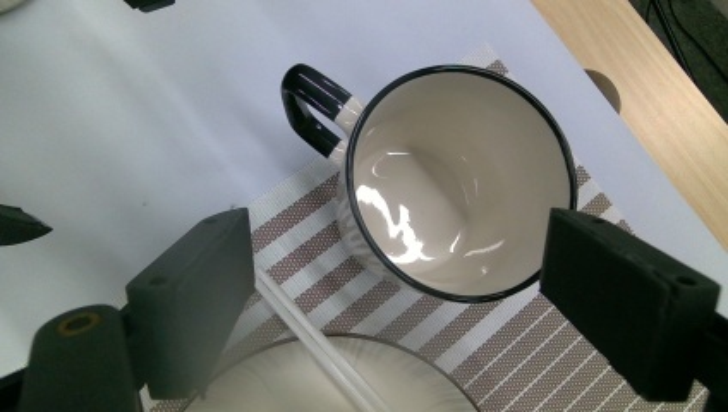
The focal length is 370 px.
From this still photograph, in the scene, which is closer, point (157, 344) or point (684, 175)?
point (157, 344)

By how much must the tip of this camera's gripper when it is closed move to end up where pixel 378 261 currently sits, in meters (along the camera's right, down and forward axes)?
(-0.004, 0.013, 0.018)

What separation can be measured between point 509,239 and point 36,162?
0.848ft

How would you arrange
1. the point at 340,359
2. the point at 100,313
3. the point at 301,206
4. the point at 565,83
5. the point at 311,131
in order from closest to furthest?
1. the point at 100,313
2. the point at 340,359
3. the point at 311,131
4. the point at 301,206
5. the point at 565,83

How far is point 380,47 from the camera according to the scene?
24.4 centimetres

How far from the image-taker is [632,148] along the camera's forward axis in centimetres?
25.8

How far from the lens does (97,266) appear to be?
205 millimetres

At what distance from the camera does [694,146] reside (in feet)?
0.94

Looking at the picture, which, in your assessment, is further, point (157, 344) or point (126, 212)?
point (126, 212)

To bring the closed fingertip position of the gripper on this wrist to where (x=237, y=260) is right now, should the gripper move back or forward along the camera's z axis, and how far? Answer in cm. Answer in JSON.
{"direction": "back", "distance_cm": 2.4}

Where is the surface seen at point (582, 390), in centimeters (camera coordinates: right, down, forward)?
(13.6, 11.4, 22.9)

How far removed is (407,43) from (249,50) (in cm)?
10.2

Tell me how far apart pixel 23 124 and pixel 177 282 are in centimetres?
22.6

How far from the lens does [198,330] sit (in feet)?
0.23

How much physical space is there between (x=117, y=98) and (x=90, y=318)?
0.20 meters

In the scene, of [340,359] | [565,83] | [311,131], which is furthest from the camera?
[565,83]

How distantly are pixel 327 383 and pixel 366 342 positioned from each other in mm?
38

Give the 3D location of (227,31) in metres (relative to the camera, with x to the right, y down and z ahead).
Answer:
(-0.085, -0.109, 0.233)

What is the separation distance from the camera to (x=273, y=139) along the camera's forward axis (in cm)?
22.7

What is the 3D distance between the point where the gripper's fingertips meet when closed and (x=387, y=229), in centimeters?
11.5

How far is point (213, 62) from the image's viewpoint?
229 millimetres

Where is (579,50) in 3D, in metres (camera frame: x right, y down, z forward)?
(0.167, -0.120, 0.287)

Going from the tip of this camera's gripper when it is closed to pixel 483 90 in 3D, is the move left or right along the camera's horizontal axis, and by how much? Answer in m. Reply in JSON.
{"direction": "right", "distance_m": 0.040}

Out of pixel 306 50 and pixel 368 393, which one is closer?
pixel 368 393

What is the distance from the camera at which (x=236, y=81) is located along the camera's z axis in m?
0.23

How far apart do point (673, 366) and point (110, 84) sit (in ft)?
0.90

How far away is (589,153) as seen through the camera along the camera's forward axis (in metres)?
0.25
